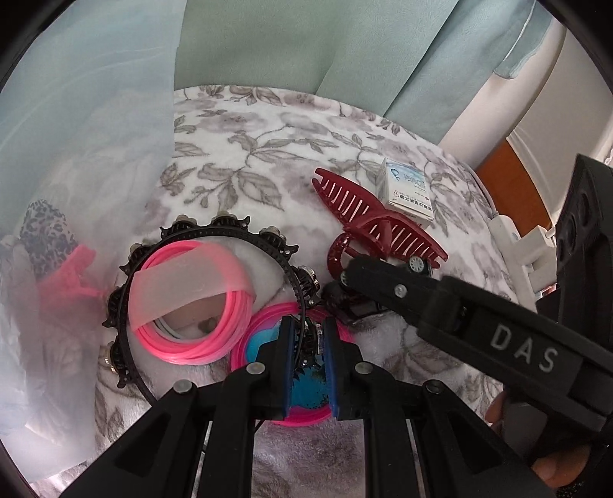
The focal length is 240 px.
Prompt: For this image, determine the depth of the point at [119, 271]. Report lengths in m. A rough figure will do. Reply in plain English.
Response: The point at [119, 271] lies at roughly 0.12 m from the camera.

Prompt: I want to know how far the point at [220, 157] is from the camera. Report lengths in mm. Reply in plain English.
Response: From the viewpoint of this photo, the point at [220, 157] is 185 mm away.

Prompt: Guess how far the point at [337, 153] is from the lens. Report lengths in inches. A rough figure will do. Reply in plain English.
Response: The point at [337, 153] appears at a camera distance of 9 in.

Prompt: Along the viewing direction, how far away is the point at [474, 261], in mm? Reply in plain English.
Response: In camera coordinates, the point at [474, 261] has a depth of 206 mm.

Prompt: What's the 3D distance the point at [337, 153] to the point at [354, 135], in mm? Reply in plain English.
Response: A string stretched from the point at [337, 153] to the point at [354, 135] would measure 64 mm.

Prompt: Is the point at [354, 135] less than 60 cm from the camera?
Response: yes

